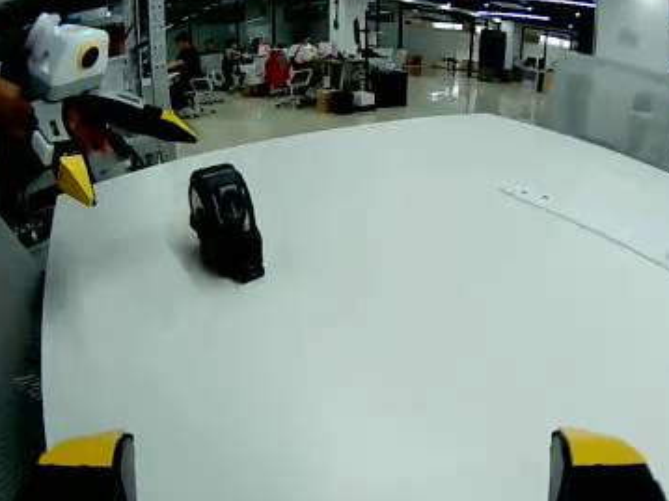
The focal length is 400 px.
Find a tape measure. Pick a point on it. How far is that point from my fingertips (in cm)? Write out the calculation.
Where the fingertips would meet: at (357, 431), depth ≈ 12.5 cm
Tape measure: at (226, 222), depth ≈ 32.6 cm
Ahead = object depth - fingertip depth = 32.6 - 12.5 = 20.1 cm
Right of the fingertips ≈ -10.6 cm
Down from the fingertips ≈ -8.6 cm
Straight-line distance = √(ahead² + right² + down²) = √(20.1² + (-10.6)² + (-8.6)²) = 24.3 cm
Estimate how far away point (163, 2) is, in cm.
84.6
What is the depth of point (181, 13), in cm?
502.8
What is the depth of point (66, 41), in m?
0.24
